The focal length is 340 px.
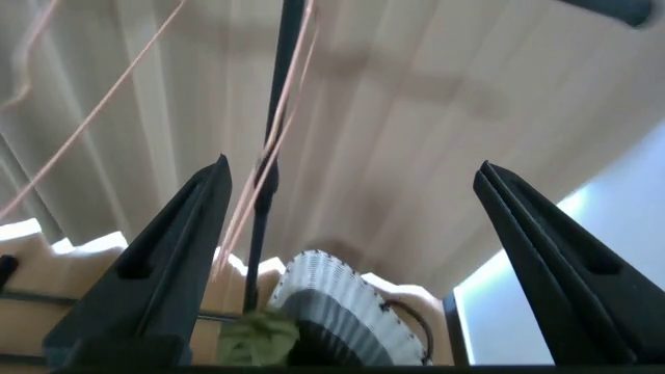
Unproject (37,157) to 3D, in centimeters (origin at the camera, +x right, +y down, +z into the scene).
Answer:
(-68.7, -7.6, 77.7)

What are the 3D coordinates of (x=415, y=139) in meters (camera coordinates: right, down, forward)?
(0.201, -0.120, 0.809)

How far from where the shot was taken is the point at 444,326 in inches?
48.13

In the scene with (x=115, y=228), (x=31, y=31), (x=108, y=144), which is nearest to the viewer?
(x=31, y=31)

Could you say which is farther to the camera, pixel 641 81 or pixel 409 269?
pixel 409 269

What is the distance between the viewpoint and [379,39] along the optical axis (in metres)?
0.638

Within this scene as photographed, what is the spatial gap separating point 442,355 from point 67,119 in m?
1.273

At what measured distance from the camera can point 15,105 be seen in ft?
2.160

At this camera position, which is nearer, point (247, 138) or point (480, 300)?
point (247, 138)

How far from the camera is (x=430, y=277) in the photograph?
126.2 centimetres

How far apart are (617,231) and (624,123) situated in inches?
8.92

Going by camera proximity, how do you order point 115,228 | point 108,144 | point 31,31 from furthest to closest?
1. point 115,228
2. point 108,144
3. point 31,31

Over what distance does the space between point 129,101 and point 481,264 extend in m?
1.094

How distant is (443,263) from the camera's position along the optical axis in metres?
1.182

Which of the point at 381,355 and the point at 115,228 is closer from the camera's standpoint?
the point at 381,355

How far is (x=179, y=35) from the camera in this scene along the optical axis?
59.8 cm

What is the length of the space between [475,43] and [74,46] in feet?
2.370

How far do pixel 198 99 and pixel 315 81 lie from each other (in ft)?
0.807

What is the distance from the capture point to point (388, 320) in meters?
0.738

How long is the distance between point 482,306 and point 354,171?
2.020 ft

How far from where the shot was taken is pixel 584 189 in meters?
0.793

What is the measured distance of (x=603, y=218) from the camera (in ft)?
2.411

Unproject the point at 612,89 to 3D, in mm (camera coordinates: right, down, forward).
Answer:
(540, -192, 639)
